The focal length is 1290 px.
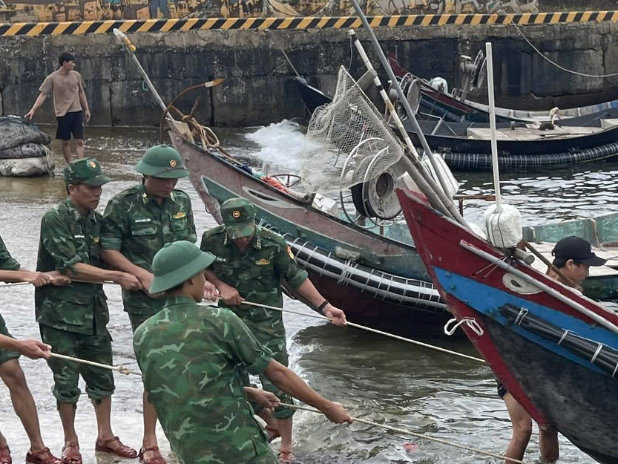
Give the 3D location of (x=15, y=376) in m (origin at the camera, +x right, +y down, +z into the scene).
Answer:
(-1.58, 0.79, 7.22)

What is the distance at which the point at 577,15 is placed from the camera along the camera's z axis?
3063 cm

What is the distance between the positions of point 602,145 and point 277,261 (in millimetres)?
15197

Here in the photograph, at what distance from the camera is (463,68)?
27668mm

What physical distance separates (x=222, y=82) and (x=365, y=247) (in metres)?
16.7

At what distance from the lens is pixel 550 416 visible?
6428 millimetres

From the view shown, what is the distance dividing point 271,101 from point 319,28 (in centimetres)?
214

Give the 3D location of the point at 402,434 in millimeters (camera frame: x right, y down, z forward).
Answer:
(620, 1343, 8495)

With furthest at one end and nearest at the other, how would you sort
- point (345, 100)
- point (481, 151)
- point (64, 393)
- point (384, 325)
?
point (481, 151) → point (384, 325) → point (345, 100) → point (64, 393)

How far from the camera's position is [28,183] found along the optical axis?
18.1 m

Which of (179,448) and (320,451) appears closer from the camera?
(179,448)

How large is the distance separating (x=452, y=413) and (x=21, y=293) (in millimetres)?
4497

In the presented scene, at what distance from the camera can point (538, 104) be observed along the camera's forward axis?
29.0 m

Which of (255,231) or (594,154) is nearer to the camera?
(255,231)

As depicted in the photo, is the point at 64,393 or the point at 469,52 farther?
the point at 469,52

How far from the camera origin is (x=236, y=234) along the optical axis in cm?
754

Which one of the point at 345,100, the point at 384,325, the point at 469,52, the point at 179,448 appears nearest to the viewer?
the point at 179,448

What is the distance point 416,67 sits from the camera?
93.5 ft

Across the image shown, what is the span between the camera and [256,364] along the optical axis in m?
5.27

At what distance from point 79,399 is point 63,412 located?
1.04m

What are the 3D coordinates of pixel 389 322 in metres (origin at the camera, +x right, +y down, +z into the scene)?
(0.70, 0.79, 11.19)

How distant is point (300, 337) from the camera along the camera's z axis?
11.6m

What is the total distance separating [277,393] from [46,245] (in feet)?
5.40
